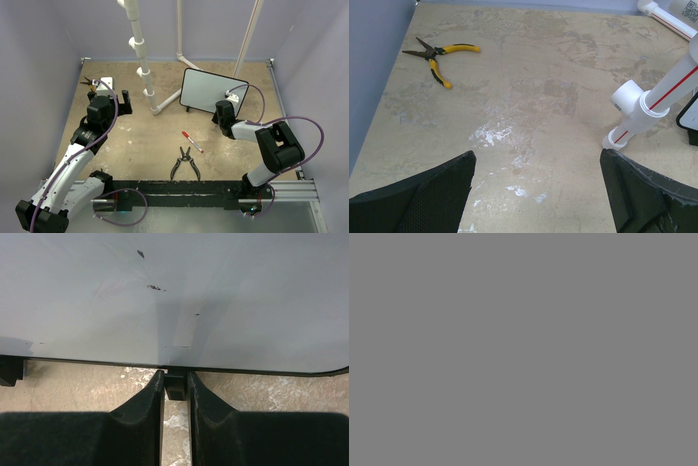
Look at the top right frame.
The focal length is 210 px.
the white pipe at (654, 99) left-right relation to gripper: right
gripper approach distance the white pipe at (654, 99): 7.0 centimetres
